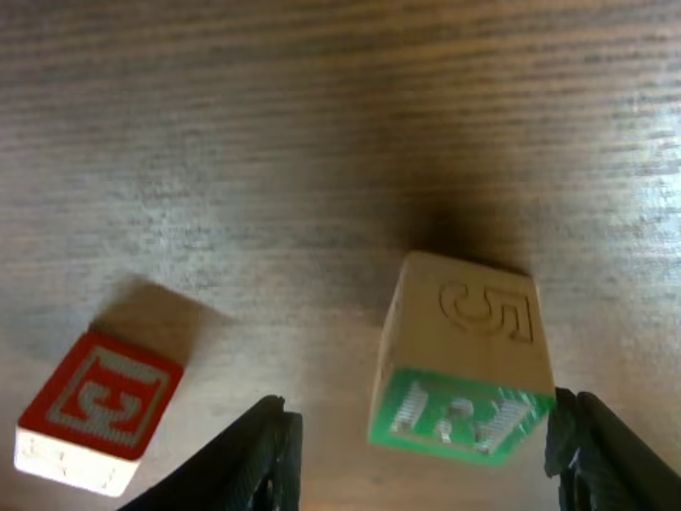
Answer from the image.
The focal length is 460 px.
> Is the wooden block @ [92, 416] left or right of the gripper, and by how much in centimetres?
8.0 centimeters to the left.
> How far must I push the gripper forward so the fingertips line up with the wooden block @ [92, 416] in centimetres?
Around 1.8 centimeters.
